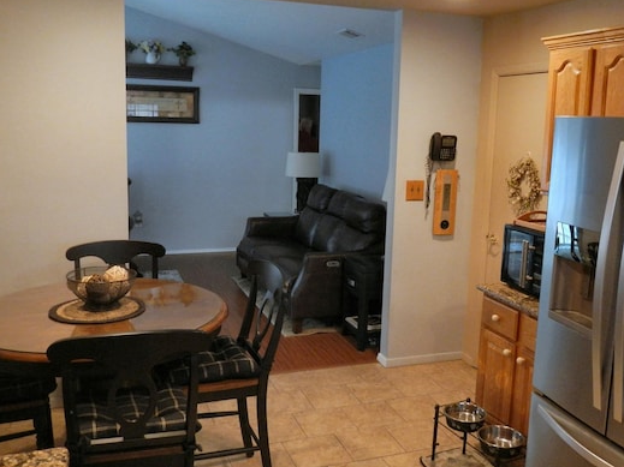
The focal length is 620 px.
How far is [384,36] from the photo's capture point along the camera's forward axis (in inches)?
214

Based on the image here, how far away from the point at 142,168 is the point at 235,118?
4.12 ft

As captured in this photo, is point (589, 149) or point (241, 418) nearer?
point (589, 149)

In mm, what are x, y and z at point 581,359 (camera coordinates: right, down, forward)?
(961, 450, 2200)

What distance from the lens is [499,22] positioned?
3863 mm

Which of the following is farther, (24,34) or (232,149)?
(232,149)

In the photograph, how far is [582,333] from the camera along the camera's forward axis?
2.19 m

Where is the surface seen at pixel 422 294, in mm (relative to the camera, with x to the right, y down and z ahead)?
(752, 416, 4217)

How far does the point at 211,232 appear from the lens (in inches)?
307

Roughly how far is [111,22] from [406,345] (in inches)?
107

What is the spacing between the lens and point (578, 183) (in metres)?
2.16

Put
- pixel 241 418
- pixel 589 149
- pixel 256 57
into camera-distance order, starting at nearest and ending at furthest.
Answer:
pixel 589 149, pixel 241 418, pixel 256 57

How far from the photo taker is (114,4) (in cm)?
333

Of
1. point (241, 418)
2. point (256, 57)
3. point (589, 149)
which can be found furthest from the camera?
point (256, 57)

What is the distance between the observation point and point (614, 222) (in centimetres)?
195

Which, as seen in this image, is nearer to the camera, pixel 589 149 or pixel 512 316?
pixel 589 149

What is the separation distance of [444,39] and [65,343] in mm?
2996

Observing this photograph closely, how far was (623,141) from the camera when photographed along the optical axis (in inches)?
76.9

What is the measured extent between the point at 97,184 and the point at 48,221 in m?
0.32

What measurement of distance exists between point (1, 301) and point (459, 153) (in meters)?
2.81

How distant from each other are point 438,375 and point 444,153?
147cm

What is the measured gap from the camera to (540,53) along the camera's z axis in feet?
11.6

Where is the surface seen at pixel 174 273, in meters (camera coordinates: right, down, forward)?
(-1.44, 0.42, 6.63)
